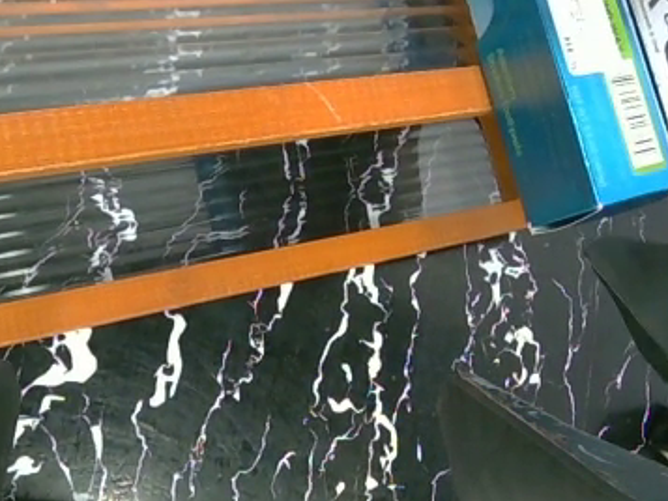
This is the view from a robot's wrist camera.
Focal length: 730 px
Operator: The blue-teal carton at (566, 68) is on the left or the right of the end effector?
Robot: right
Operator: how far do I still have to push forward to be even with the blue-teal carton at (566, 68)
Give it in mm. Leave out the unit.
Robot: 162
